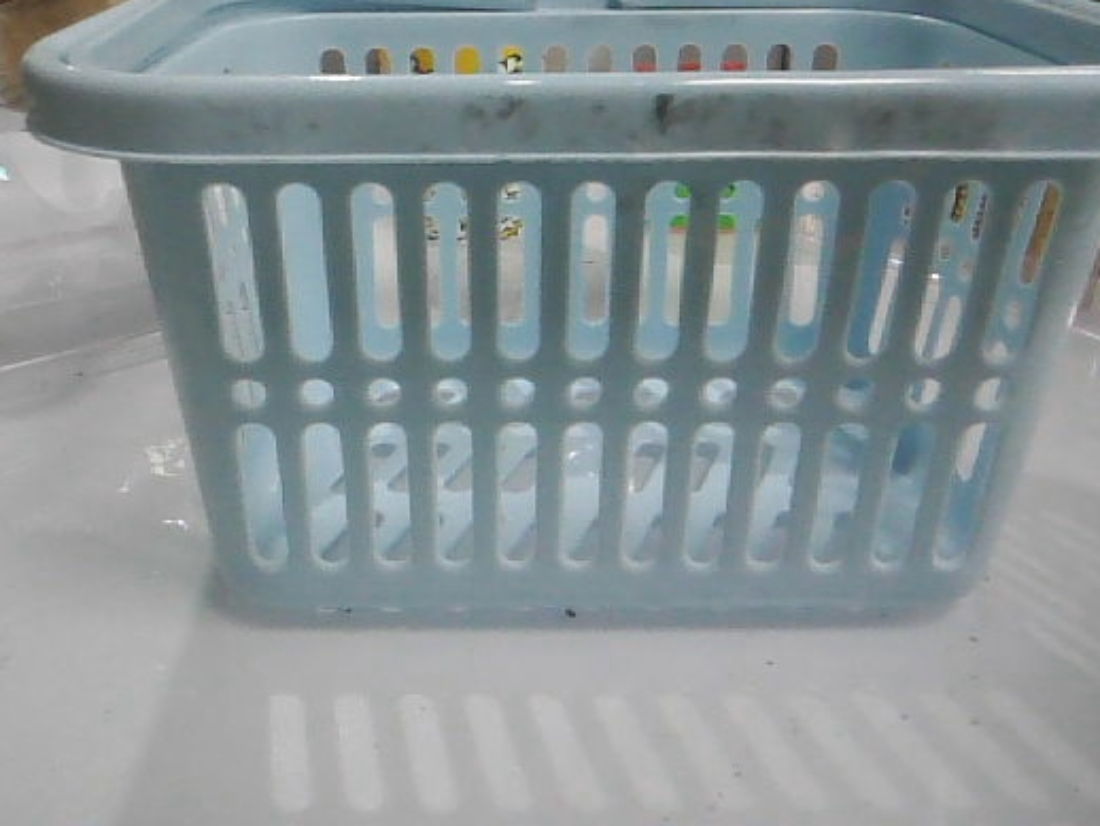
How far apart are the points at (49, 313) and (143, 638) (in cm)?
27.9
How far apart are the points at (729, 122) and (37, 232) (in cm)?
57.2
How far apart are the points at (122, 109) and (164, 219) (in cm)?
4.2
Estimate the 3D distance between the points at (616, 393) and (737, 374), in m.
0.034
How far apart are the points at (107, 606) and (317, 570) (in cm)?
8.3
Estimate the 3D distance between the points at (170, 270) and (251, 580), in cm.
10.7
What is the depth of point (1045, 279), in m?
0.282
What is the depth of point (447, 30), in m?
0.444
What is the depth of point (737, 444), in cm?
30.3
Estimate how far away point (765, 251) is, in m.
0.273
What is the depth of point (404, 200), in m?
0.269
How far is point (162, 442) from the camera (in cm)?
44.4
